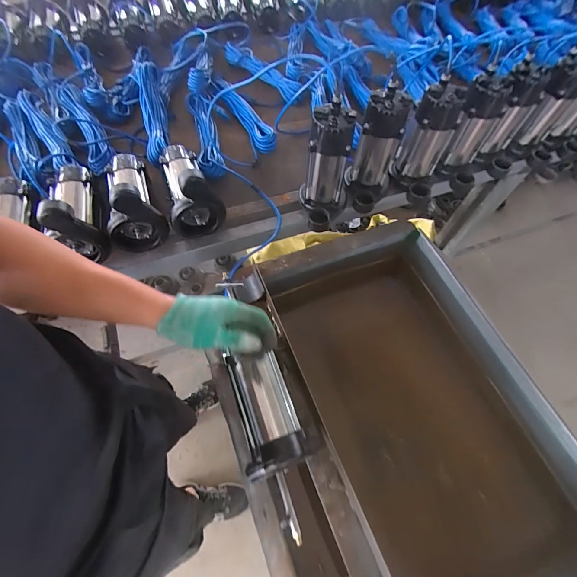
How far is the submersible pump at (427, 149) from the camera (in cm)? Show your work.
Opposite edges: (456, 85), (410, 204)
True size ~ 30.5 cm
Apparent size = sqrt((456 - 410)**2 + (204 - 85)**2) = 128 px
Focal length ~ 310 px
Distance from the camera = focal length * true size / apparent size = 310 * 30.5 / 128 = 73.9 cm
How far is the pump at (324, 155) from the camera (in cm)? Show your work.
Opposite edges: (335, 96), (318, 231)
True size ~ 30.4 cm
Apparent size = sqrt((335 - 318)**2 + (231 - 96)**2) = 136 px
Distance from the camera = focal length * true size / apparent size = 310 * 30.4 / 136 = 69.3 cm
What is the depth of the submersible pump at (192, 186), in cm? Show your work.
Opposite edges: (179, 144), (197, 237)
True size ~ 22.0 cm
Apparent size = sqrt((197 - 179)**2 + (237 - 144)**2) = 95 px
Distance from the camera = focal length * true size / apparent size = 310 * 22.0 / 95 = 71.8 cm
